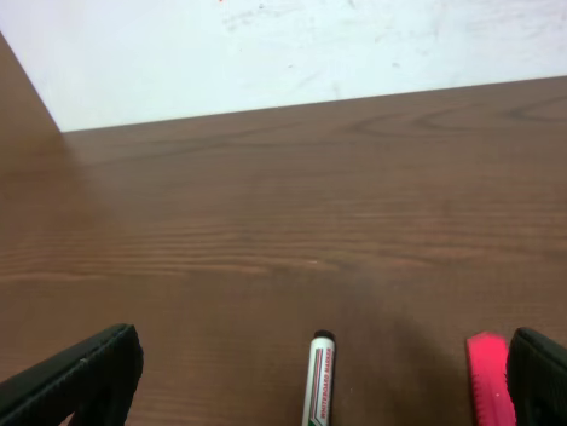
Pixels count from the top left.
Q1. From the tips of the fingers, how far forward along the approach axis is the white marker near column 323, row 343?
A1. 12 centimeters

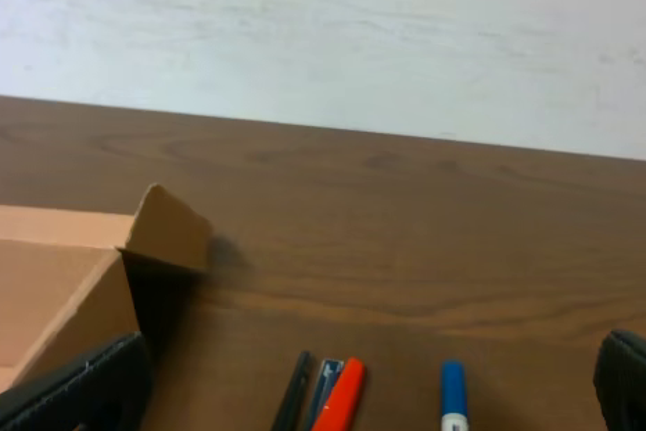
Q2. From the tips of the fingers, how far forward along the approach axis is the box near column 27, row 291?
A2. 12 centimeters

